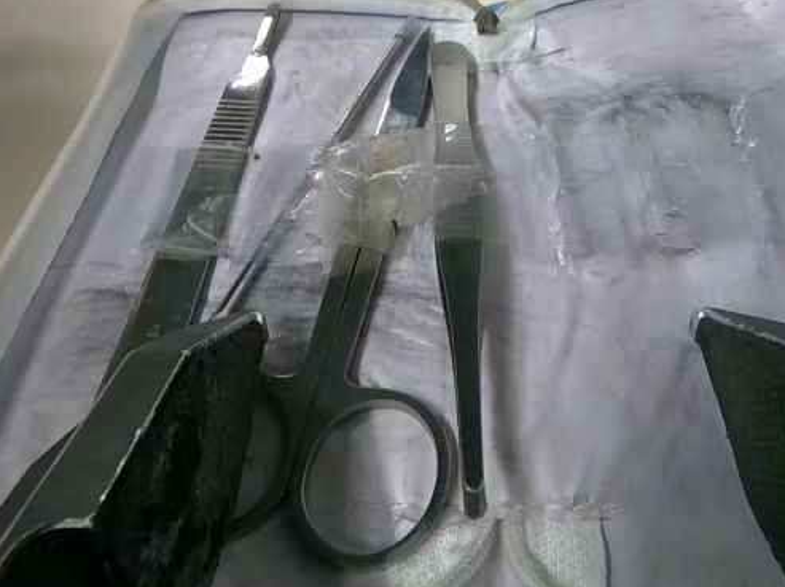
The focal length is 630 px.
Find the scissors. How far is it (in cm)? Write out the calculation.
Pixel: (316, 398)
Opposite edges: (261, 387), (446, 426)
Size in the image = sqrt((446 - 261)^2 + (426 - 387)^2) = 189 px
True size: about 2.7 cm
Depth = focal length * true size / size in the image = 630 * 2.7 / 189 = 9.0 cm
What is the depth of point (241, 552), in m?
0.078
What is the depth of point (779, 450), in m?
0.078
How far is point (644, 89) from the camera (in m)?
0.118
